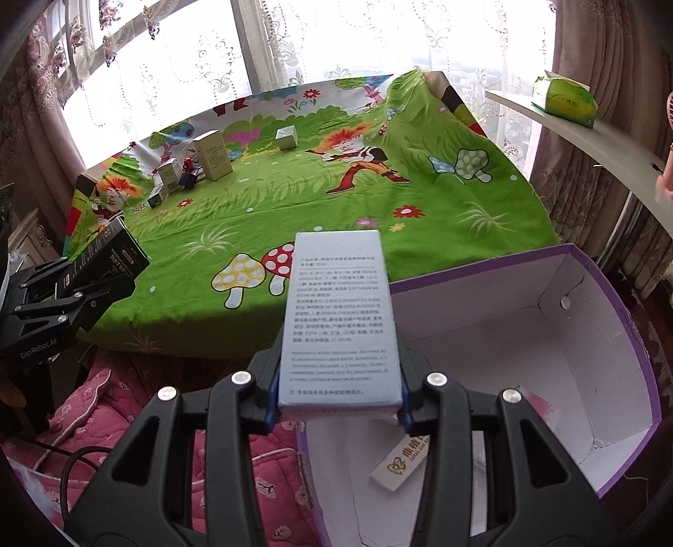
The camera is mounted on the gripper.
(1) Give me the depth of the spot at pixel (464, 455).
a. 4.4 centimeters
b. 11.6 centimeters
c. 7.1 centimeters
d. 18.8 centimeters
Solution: a.
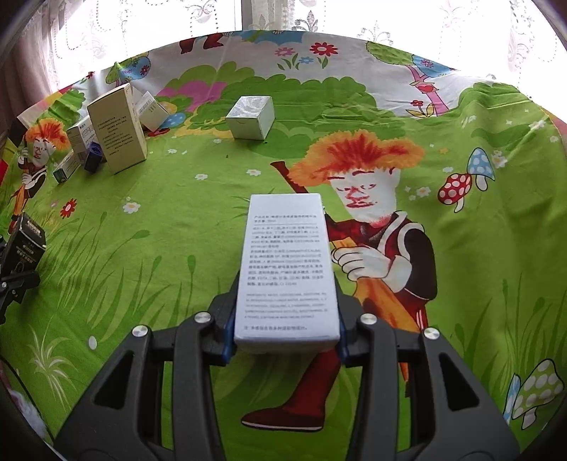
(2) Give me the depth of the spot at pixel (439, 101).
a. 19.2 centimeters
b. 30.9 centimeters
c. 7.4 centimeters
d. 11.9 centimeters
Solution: a.
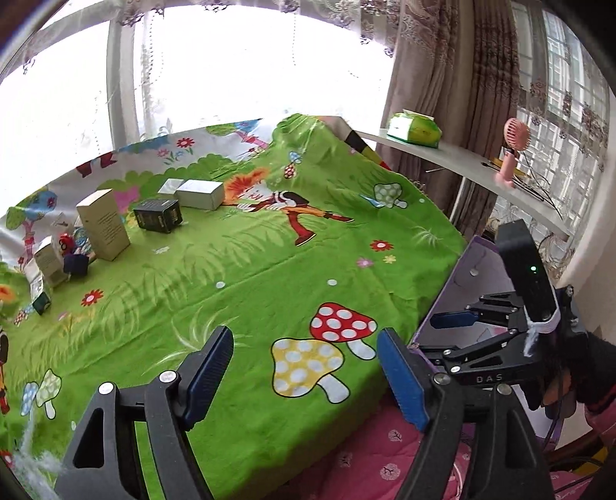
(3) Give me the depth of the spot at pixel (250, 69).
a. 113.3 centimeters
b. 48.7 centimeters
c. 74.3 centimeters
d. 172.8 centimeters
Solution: b.
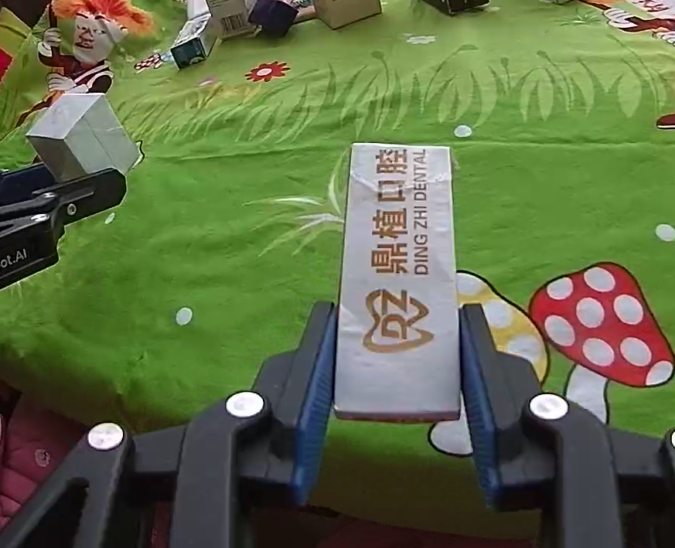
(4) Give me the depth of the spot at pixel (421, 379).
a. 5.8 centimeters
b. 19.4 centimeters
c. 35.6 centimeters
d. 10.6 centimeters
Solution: d.
